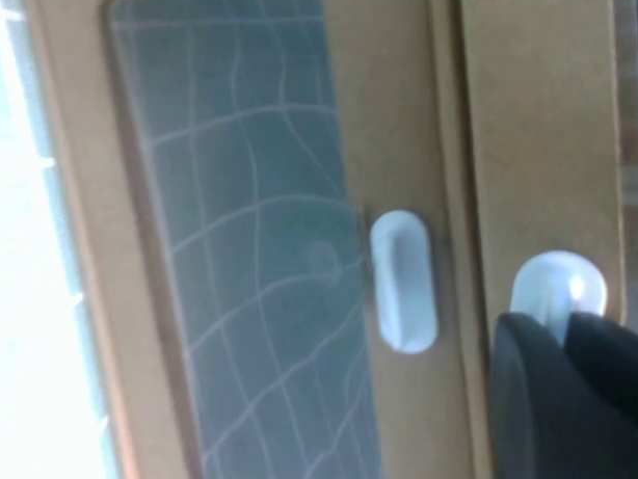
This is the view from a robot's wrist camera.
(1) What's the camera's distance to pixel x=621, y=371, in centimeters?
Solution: 9.2 centimeters
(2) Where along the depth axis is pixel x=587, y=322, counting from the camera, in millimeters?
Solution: 109 millimeters
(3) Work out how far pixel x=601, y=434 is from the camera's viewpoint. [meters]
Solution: 0.070 meters
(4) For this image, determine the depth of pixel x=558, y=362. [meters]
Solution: 0.093 meters
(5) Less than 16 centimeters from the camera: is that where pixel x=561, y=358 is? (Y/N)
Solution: Y
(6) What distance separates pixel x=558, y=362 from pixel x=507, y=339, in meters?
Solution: 0.015 meters
